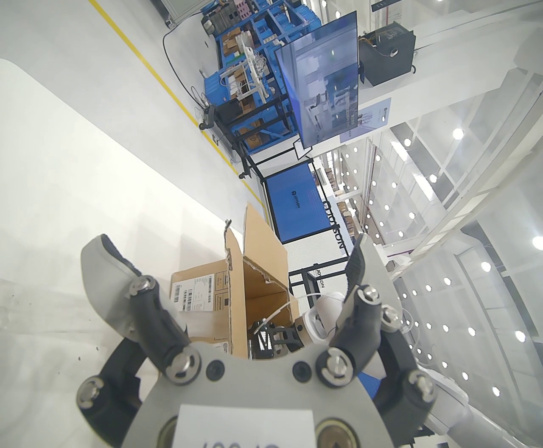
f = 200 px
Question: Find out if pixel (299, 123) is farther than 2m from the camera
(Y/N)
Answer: Y

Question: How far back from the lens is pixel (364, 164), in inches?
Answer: 207.8in

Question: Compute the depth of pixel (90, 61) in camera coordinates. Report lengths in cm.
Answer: 114.2cm

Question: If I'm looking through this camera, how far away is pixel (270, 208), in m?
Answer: 3.970m

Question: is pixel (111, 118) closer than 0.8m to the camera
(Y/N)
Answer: N

